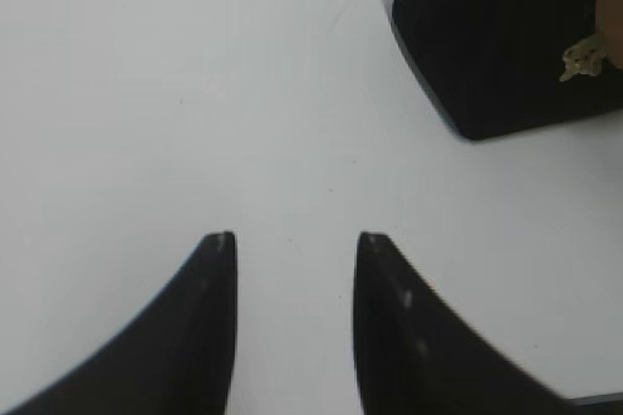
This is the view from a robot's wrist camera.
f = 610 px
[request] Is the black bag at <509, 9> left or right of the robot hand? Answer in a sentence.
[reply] The lateral correction needed for the black bag at <509, 9> is to the right.
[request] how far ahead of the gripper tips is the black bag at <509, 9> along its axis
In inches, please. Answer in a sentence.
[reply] Moving straight along its axis, the tool tip reaches the level of the black bag at <509, 9> after 10.8 inches.
